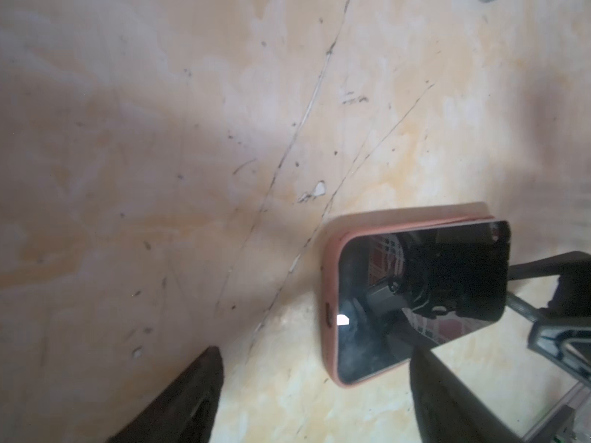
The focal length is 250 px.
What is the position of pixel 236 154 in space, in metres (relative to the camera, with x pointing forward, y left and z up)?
(0.096, 0.022, 0.024)

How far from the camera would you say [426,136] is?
142 mm

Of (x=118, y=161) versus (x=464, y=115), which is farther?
(x=464, y=115)

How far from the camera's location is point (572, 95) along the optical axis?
0.239m

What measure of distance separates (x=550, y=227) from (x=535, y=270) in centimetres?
12.5

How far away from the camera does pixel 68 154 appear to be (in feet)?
0.250

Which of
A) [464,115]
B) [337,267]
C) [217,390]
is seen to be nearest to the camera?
[217,390]

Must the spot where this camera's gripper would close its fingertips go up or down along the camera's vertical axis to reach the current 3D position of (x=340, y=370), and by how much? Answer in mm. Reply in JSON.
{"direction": "down", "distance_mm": 19}

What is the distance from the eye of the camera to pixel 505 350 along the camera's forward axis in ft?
0.739

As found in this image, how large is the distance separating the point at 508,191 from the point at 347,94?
17.7cm

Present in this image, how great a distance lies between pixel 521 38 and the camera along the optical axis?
7.09 inches

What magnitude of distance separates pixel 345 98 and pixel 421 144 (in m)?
0.058

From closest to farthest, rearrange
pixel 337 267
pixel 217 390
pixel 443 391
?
1. pixel 443 391
2. pixel 217 390
3. pixel 337 267

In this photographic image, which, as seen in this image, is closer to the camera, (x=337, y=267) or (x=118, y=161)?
(x=118, y=161)

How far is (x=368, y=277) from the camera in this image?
12.2cm

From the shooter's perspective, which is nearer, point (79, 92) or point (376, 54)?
point (79, 92)

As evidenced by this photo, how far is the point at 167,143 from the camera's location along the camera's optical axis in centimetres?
8.6

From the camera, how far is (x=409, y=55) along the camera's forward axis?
0.425 ft

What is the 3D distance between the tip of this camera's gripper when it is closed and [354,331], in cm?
3.6

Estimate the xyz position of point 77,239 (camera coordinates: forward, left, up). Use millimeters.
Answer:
(79, 64, -5)

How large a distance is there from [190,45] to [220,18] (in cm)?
1.5

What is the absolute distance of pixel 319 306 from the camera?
0.397 feet

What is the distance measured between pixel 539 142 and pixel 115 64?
1.022 ft

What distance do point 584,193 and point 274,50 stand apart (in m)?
0.422

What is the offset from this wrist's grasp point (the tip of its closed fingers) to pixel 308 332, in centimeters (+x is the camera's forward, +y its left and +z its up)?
(2.6, 0.0, 0.0)

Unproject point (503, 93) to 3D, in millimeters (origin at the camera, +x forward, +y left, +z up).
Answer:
(176, -158, 91)

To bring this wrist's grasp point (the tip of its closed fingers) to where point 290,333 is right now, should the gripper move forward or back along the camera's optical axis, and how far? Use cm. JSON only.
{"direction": "forward", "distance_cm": 2.1}
